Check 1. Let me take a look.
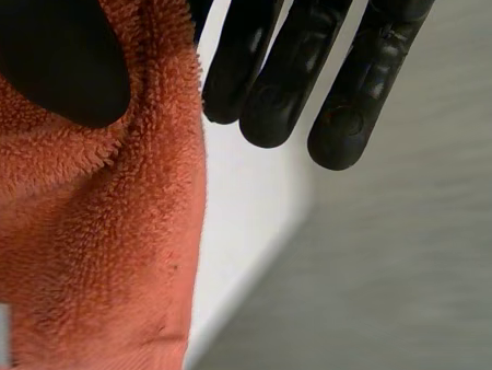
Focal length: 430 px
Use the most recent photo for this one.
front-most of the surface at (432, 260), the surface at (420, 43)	the surface at (420, 43)
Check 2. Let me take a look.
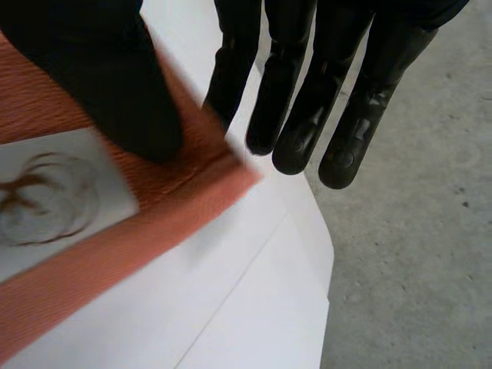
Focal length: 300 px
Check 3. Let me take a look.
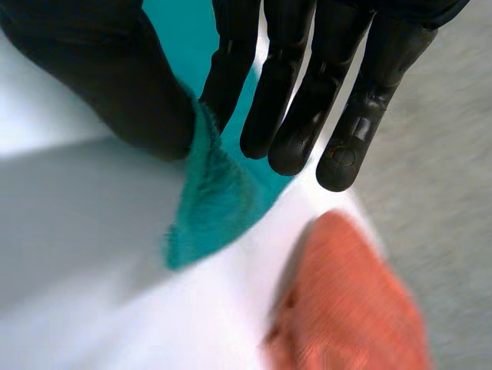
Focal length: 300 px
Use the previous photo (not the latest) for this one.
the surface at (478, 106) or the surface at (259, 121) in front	the surface at (259, 121)
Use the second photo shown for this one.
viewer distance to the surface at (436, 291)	495 mm
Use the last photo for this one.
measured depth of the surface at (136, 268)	186 mm
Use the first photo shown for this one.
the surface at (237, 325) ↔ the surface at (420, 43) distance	576 mm
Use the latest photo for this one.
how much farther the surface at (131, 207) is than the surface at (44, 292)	57 mm
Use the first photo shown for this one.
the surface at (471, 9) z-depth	516 mm
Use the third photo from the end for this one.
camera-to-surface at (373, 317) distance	712 mm
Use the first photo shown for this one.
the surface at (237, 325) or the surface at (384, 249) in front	the surface at (384, 249)
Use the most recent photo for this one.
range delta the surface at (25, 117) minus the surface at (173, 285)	-32 mm
